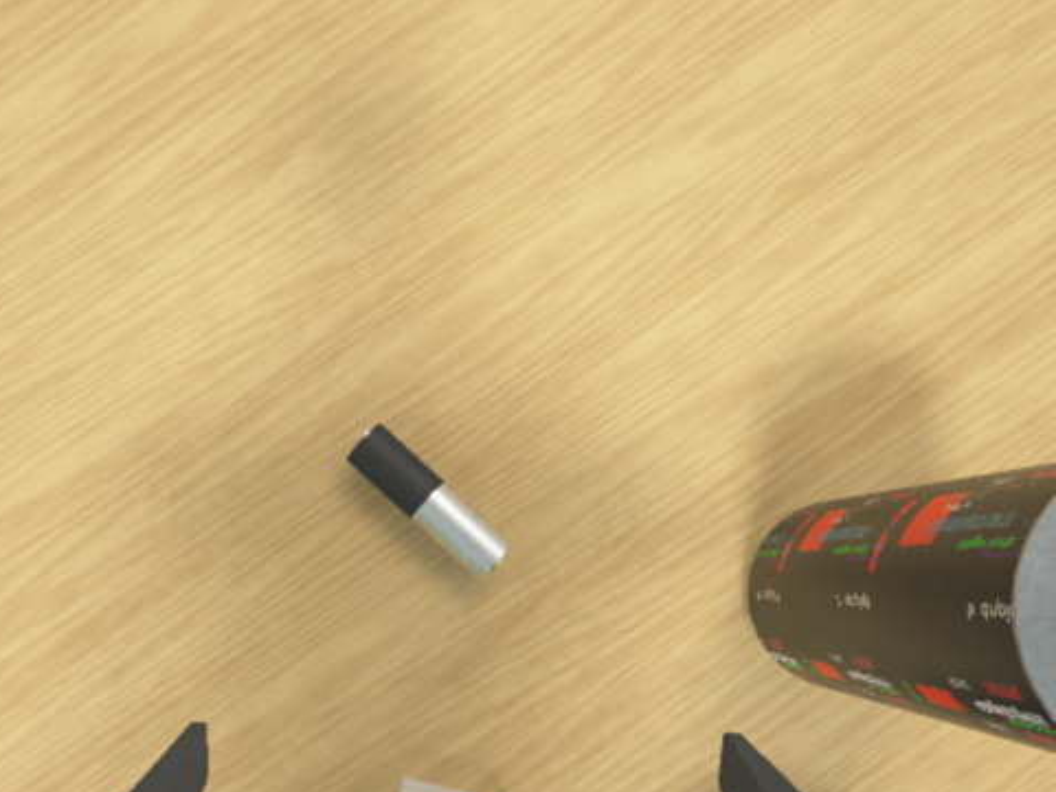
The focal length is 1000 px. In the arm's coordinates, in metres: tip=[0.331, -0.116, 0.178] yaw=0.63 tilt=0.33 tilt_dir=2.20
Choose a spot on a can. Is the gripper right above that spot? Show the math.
Can: at (923, 600)
Spot straight below the gripper: (442, 669)
Offset right in the picture ≈ 0.085 m
Offset up in the picture ≈ 0.025 m
Picture right, in the arm's axes = (cos(yaw), sin(yaw)) = (cos(0.63), sin(0.63)) = (0.808, 0.589)
Picture up, in the arm's axes = (-sin(yaw), cos(yaw)) = (-0.589, 0.808)
Move = offset right · picture right + offset up · picture up = 0.085 · (0.808, 0.589) + 0.025 · (-0.589, 0.808) = (0.054, 0.070) m
New position = tip + move = (0.331, -0.116) + (0.054, 0.070) = (0.385, -0.046) m
Distance to move = √(0.054² + 0.070²) = 0.088 m
Lined up (within 0.02 m)? 0.088 ≥ 0.02, so no
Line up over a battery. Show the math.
Battery: at (429, 501)
Spot straight below the gripper: (442, 669)
Offset right in the picture ≈ -0.006 m
Offset up in the picture ≈ 0.046 m
Picture right, in the arm's axes = (cos(yaw), sin(yaw)) = (cos(0.63), sin(0.63)) = (0.808, 0.589)
Picture up, in the arm's axes = (-sin(yaw), cos(yaw)) = (-0.589, 0.808)
Move = offset right · picture right + offset up · picture up = -0.006 · (0.808, 0.589) + 0.046 · (-0.589, 0.808) = (-0.032, 0.034) m
New position = tip + move = (0.331, -0.116) + (-0.032, 0.034) = (0.299, -0.082) m
Distance to move = √((-0.032)² + 0.034²) = 0.047 m
Lined up to begin with (within 0.02 m)? 0.047 ≥ 0.02, so no
